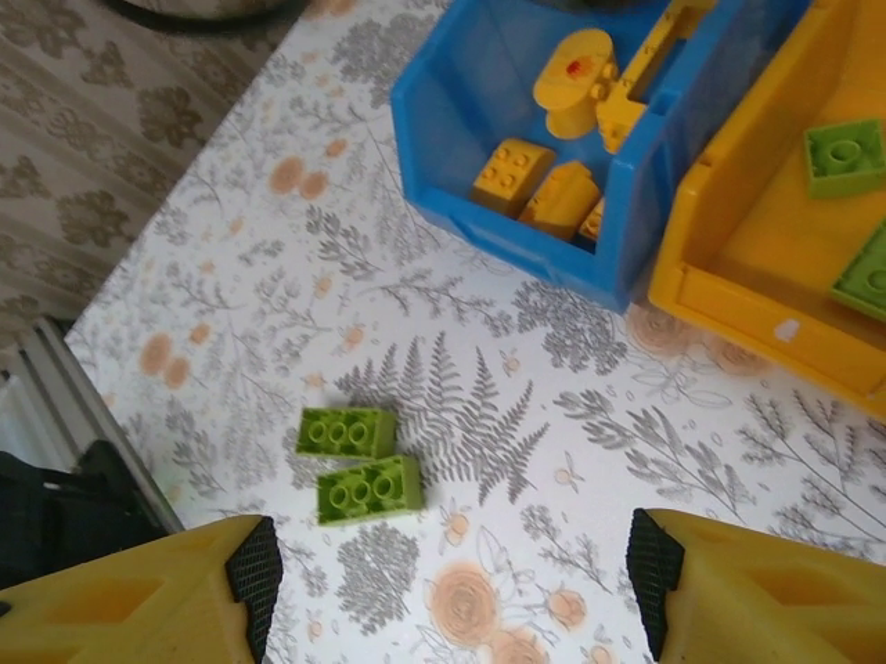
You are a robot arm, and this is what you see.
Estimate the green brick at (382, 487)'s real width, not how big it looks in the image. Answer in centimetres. 3.2 cm
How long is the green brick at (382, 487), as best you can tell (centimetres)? 6.8 cm
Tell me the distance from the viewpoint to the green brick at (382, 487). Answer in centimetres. 32.9 cm
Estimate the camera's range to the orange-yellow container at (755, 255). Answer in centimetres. 29.0 cm
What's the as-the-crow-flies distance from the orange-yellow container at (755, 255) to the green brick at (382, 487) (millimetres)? 250 mm
